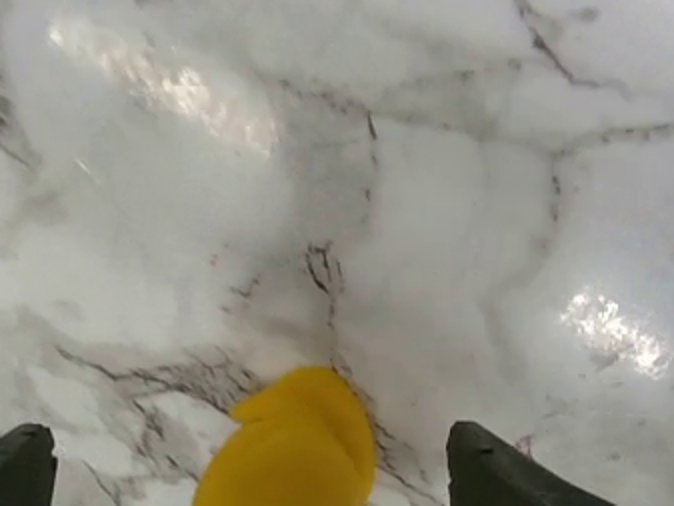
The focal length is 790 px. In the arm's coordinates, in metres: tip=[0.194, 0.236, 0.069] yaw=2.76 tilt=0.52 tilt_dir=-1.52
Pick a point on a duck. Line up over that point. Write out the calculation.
Duck: at (285, 491)
Where the gripper would land: (307, 329)
Gap right in the image ≈ 0.003 m
Gap up in the image ≈ -0.021 m
Image right, in the arm's axes = (cos(yaw), sin(yaw)) = (cos(2.76), sin(2.76)) = (-0.928, 0.372)
Image up, in the arm's axes = (-sin(yaw), cos(yaw)) = (-0.372, -0.928)
Move = gap right × image right + gap up × image up = 0.003 × (-0.928, 0.372) + (-0.021) × (-0.372, -0.928) = (0.005, 0.021) m
Target = tip + move = (0.194, 0.236) + (0.005, 0.021) = (0.199, 0.257) m
Length of the move = √(0.005² + 0.021²) = 0.022 m
Lined up to begin with (within 0.02 m)? 0.022 ≥ 0.02, so no
